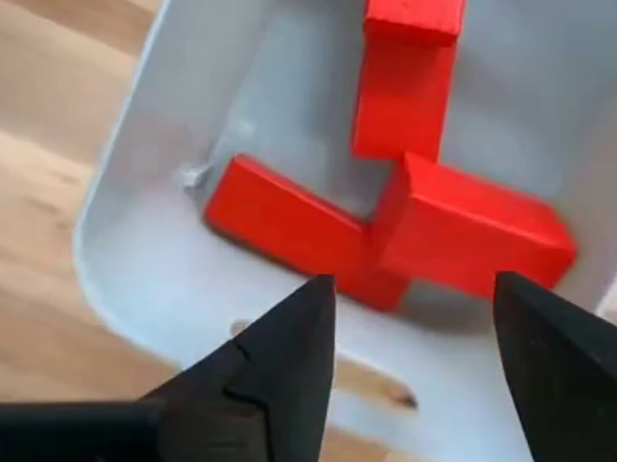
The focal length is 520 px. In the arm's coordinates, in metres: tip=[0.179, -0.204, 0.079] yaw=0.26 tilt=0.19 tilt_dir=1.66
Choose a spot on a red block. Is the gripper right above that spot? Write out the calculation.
Red block: pixel (463, 230)
Where the gripper would land: (398, 233)
Offset right in the picture: about 0.020 m
Offset up in the picture: about 0.002 m
Picture right, in the arm's axes = (cos(yaw), sin(yaw)) = (cos(0.26), sin(0.26)) = (0.966, 0.257)
Picture up, in the arm's axes = (-sin(yaw), cos(yaw)) = (-0.257, 0.966)
Move = offset right * picture right + offset up * picture up = 0.020 * (0.966, 0.257) + 0.002 * (-0.257, 0.966) = (0.019, 0.007) m
New position = tip + move = (0.179, -0.204) + (0.019, 0.007) = (0.198, -0.197) m
Distance to move = sqrt(0.019^2 + 0.007^2) = 0.02025 m
Lined up (within 0.02 m)? 0.02025 >= 0.02, so no
